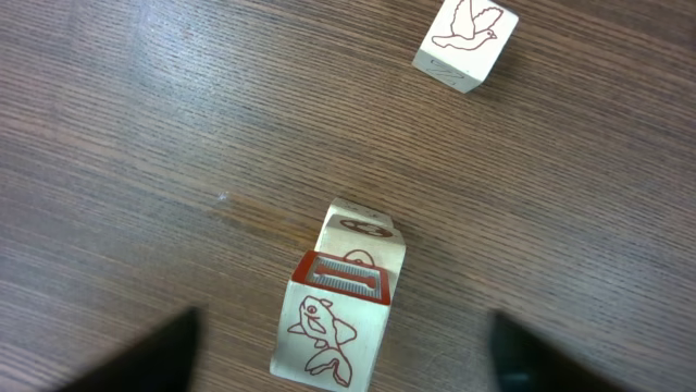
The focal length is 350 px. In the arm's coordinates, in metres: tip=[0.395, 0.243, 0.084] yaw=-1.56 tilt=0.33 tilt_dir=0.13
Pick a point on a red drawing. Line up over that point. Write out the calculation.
Red drawing: at (320, 325)
Going straight down, the gripper lands at: (344, 315)
Gap right in the picture ≈ -0.007 m
Gap up in the picture ≈ -0.003 m
Picture right, in the arm's axes = (cos(yaw), sin(yaw)) = (cos(-1.56), sin(-1.56)) = (0.011, -1.000)
Picture up, in the arm's axes = (-sin(yaw), cos(yaw)) = (1.000, 0.011)
Move = gap right × picture right + gap up × picture up = -0.007 × (0.011, -1.000) + (-0.003) × (1.000, 0.011) = (-0.003, 0.007) m
New position = tip + move = (0.395, 0.243) + (-0.003, 0.007) = (0.392, 0.250) m
Distance to move = √((-0.003)² + 0.007²) = 0.008 m
Lined up before the move (within 0.02 m)? 0.008 < 0.02, so yes
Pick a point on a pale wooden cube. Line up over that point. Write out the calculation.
Pale wooden cube: at (472, 27)
Going straight down, the gripper lands at: (344, 315)
Gap right in the picture ≈ 0.049 m
Gap up in the picture ≈ 0.098 m
Picture right, in the arm's axes = (cos(yaw), sin(yaw)) = (cos(-1.56), sin(-1.56)) = (0.011, -1.000)
Picture up, in the arm's axes = (-sin(yaw), cos(yaw)) = (1.000, 0.011)
Move = gap right × picture right + gap up × picture up = 0.049 × (0.011, -1.000) + 0.098 × (1.000, 0.011) = (0.099, -0.048) m
New position = tip + move = (0.395, 0.243) + (0.099, -0.048) = (0.494, 0.195) m
Distance to move = √(0.099² + (-0.048)²) = 0.110 m
Lined up before the move (within 0.02 m)? 0.110 ≥ 0.02, so no
